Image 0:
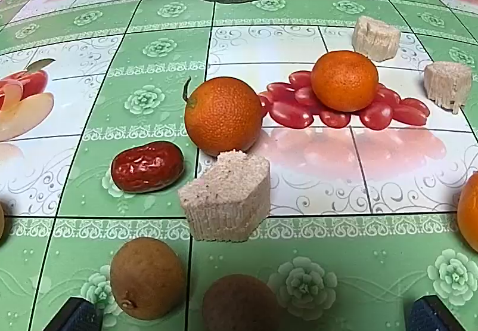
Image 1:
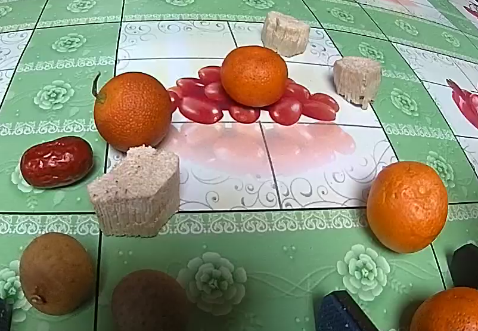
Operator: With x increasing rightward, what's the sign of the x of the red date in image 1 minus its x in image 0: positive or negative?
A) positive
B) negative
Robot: B
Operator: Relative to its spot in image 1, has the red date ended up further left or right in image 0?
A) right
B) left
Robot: A
